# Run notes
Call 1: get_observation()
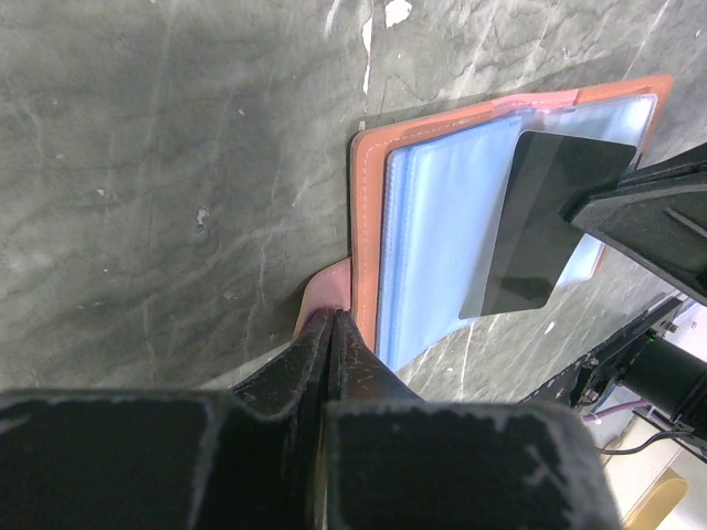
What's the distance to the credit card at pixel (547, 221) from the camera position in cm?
18.7 centimetres.
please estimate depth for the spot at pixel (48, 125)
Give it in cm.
8.0 centimetres.
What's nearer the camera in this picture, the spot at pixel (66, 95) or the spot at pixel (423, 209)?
The spot at pixel (66, 95).
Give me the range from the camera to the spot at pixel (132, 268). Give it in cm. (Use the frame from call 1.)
10.3 centimetres.
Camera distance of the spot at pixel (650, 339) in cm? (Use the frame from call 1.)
43.3 centimetres.
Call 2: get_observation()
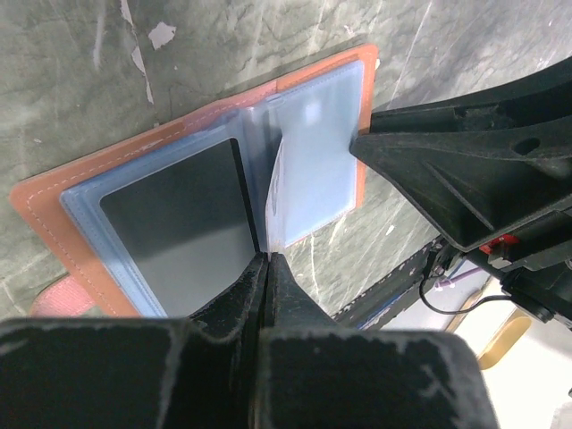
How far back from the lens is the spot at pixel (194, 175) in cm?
14.1 centimetres.
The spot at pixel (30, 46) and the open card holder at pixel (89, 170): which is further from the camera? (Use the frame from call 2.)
The open card holder at pixel (89, 170).
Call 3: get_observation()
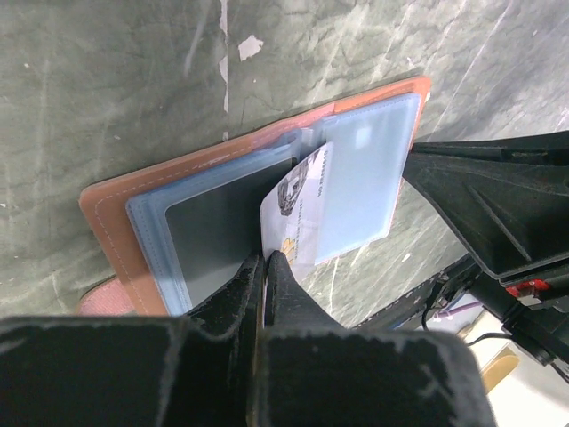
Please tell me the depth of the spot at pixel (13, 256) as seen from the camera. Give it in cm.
10.5 centimetres.
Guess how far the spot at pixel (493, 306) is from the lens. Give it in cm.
43.0 centimetres.
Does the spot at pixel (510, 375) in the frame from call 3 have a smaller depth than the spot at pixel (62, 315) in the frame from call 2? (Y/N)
N.
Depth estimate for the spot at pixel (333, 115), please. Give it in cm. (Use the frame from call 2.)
17.2 centimetres.
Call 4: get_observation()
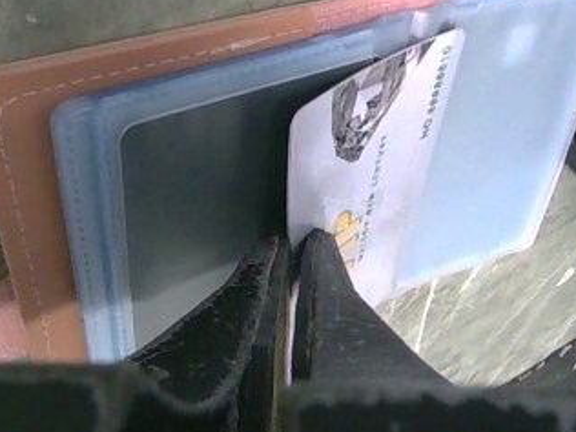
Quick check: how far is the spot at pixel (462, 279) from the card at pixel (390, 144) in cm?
10.2 centimetres.
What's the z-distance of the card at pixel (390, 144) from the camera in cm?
15.6 centimetres.
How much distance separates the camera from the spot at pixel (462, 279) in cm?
24.4 centimetres.
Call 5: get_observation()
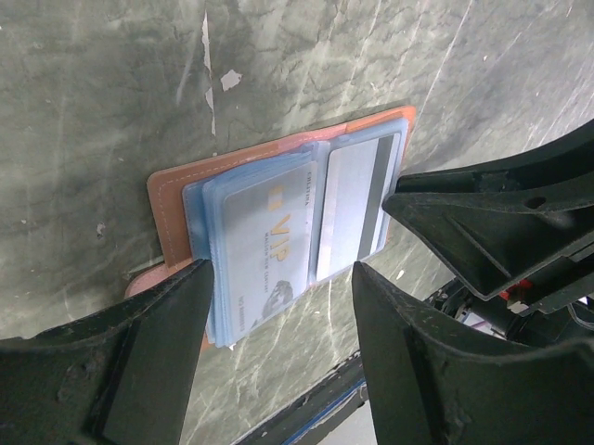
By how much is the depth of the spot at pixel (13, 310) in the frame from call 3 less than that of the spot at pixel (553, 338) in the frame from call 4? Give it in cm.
23.5 centimetres.
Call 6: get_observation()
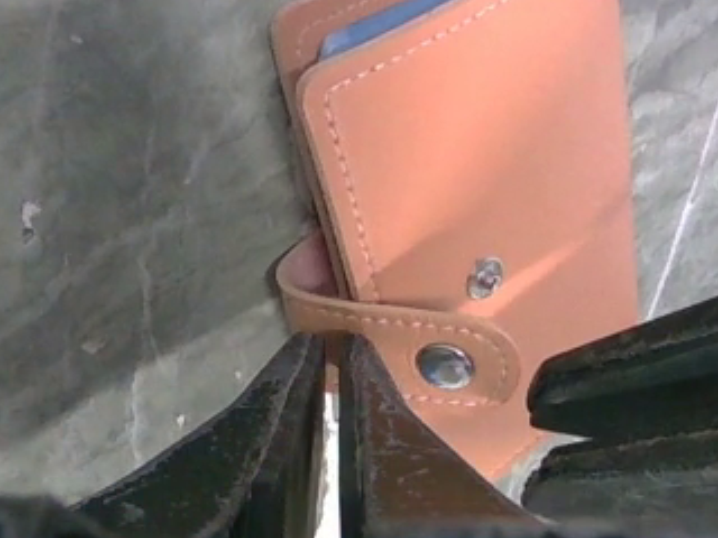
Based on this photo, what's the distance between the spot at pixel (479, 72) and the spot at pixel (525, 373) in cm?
6.6 centimetres.
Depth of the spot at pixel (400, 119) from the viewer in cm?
13.9 centimetres.
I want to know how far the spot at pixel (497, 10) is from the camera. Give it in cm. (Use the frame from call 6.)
14.5 centimetres.
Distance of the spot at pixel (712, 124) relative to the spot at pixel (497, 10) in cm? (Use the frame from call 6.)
11.3 centimetres.
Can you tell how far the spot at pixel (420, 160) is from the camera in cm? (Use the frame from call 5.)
25.8 centimetres.
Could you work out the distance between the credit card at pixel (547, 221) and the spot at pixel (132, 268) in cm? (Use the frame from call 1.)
16.2 centimetres.
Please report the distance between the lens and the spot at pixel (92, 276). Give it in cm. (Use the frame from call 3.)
12.6 centimetres.
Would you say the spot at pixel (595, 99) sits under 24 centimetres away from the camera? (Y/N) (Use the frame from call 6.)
Y.
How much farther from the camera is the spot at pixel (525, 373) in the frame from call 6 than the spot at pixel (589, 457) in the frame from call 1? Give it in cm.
15.0 centimetres.
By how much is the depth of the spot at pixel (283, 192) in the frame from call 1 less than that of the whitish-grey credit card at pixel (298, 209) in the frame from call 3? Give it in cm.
3.5 centimetres.
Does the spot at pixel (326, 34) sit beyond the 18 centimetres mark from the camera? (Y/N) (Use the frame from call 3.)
N.
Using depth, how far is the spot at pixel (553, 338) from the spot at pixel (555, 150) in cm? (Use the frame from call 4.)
17.4 centimetres.
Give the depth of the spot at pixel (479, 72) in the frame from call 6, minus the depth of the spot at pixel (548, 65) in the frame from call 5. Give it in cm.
-18.1 centimetres.
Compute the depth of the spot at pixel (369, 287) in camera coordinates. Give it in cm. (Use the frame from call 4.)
19.1 centimetres.
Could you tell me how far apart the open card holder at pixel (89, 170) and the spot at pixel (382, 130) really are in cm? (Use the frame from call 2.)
14.6 centimetres.
